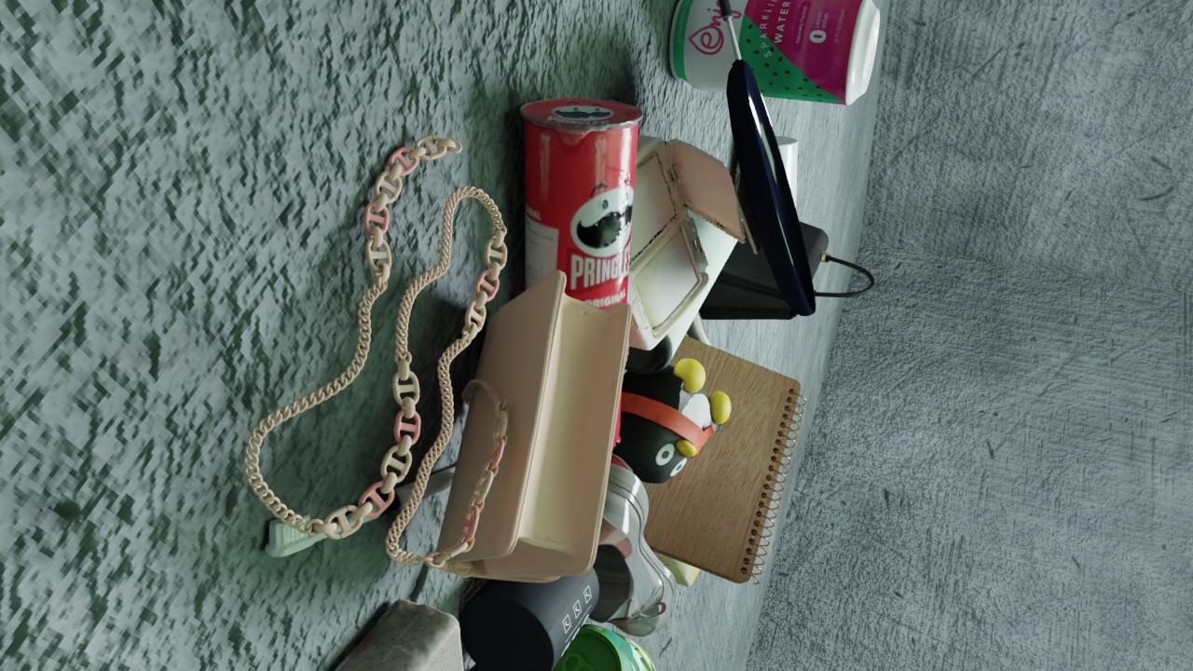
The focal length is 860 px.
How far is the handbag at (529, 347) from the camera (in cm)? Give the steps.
Edges: (437, 136), (437, 567)
Real span parallel to the image plane ≈ 22.7 cm
Span in the image = 567 − 136 = 431 px
Distance from the camera = focal length × real span / span in the image = 860 × 22.7 / 431 = 45.3 cm
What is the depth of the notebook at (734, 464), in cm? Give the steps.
Edges: (745, 359), (692, 565)
Real span parallel to the image plane ≈ 20.6 cm
Span in the image = √((745 − 692)² + (565 − 359)²) = 213 px
Distance from the camera = focal length × real span / span in the image = 860 × 20.6 / 213 = 83.2 cm
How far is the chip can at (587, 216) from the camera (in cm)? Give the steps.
Edges: (580, 97), (567, 294)
Real span parallel to the image plane ≈ 12.9 cm
Span in the image = √((580 − 567)² + (294 − 97)²) = 197 px
Distance from the camera = focal length × real span / span in the image = 860 × 12.9 / 197 = 56.3 cm
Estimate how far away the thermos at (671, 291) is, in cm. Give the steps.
Edges: (709, 221), (626, 369)
Real span parallel to the image plane ≈ 15.8 cm
Span in the image = √((709 − 626)² + (369 − 221)²) = 170 px
Distance from the camera = focal length × real span / span in the image = 860 × 15.8 / 170 = 79.9 cm
